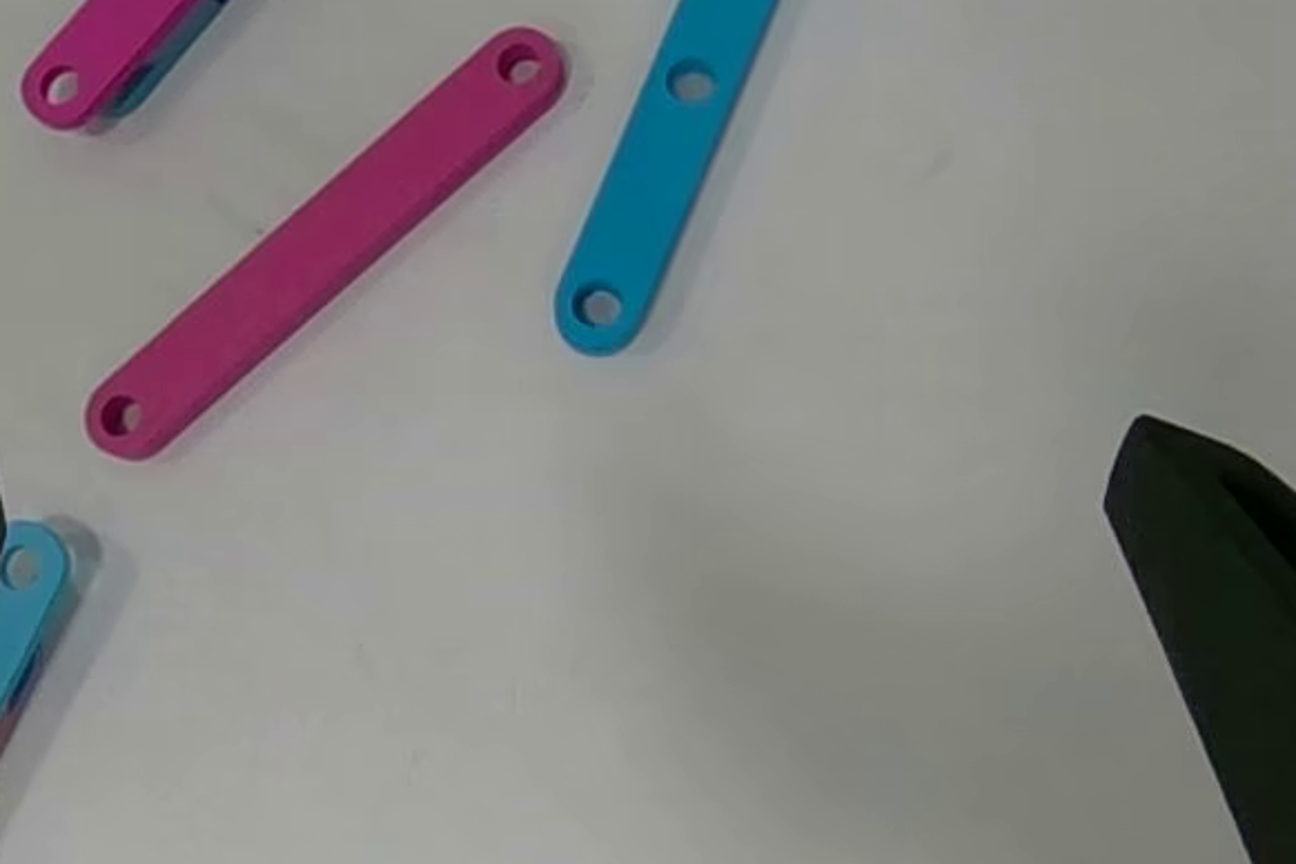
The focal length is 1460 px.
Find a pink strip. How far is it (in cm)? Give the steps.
Location: (479, 110)
Edges: (99, 444), (553, 43)
Size in the image = sqrt((553 - 99)**2 + (444 - 43)**2) = 606 px
Physical size ~ 12.8 cm
Depth = focal length * physical size / size in the image = 1460 * 12.8 / 606 = 30.8 cm
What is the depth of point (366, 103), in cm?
31.8
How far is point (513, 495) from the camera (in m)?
0.29
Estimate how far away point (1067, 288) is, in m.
0.28
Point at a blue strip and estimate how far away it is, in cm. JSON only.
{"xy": [686, 99], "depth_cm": 29.8}
